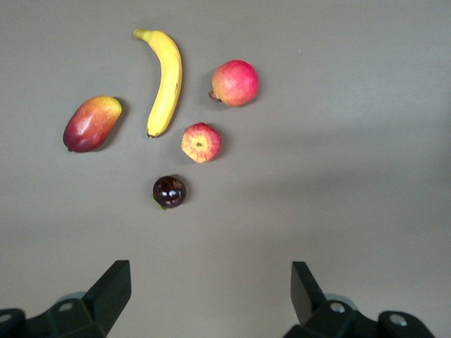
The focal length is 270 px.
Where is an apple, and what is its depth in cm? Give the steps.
Location: (201, 142)
Edges: (187, 129), (215, 156)
Span in the image = √((215 - 187)² + (156 - 129)²) = 39 px
True span ≈ 6.6 cm
Depth = focal length · true span / span in the image = 270 · 6.6 / 39 = 45.7 cm
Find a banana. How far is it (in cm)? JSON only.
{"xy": [165, 81], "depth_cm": 46.8}
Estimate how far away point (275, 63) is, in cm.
49.9
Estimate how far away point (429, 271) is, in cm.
55.8
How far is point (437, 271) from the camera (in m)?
0.558
